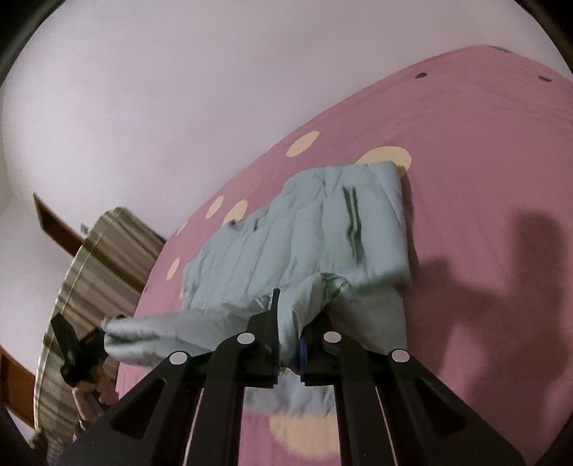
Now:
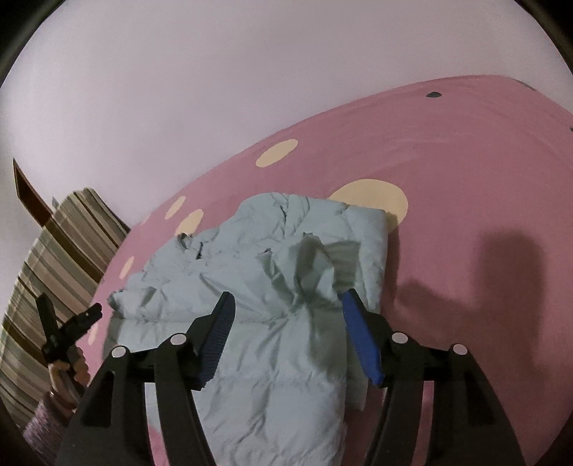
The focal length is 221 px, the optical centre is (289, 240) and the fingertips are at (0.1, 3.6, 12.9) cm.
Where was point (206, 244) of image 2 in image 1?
[261, 218]
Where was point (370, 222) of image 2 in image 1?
[386, 169]
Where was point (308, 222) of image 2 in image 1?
[344, 179]
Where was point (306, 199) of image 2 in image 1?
[338, 167]
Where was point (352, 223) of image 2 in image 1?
[374, 171]
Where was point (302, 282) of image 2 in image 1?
[353, 216]
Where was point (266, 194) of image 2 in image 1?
[305, 170]
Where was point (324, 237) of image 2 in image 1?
[358, 184]
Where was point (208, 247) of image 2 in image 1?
[263, 219]
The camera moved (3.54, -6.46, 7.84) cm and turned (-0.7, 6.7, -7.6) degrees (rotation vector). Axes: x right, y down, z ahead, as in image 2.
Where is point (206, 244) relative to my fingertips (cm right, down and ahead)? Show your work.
Same point in image 1: (261, 218)
Lens distortion: small
Corrected for the turn = (261, 218) rotated by (0.7, -6.7, 7.6) degrees = (238, 209)
Disparity in y = 209 - 244 = -35 px
Pixels from centre = 209 - 240 = -31 px
Depth = (focal length × move down - pixels from centre × move ahead) / disparity = (221 × (-6.46) - (-31) × 7.84) / (-35) = (-1427.66 - (-243.04)) / (-35) = -1184.62 / (-35) = 33.8 cm
Right of the camera ≈ -13.2 cm
Down from the camera ≈ 0.6 cm
From the fingertips = (right, down, depth) - fingertips = (-13.2, 0.6, 33.8) - (0.1, 3.6, 12.9) = (-13.3, -3.0, 20.9) cm
Would closing now pinch that exact spot? no
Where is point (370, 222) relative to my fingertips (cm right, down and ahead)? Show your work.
Same point in image 1: (386, 169)
Lens distortion: too large to triangulate
Estimated depth ≈ 19.1 cm
Right of the camera ≈ 7.4 cm
Down from the camera ≈ -1.7 cm
From the fingertips = (right, down, depth) - fingertips = (7.4, -1.7, 19.1) - (0.1, 3.6, 12.9) = (7.3, -5.3, 6.2) cm
Would closing now pinch that exact spot? no
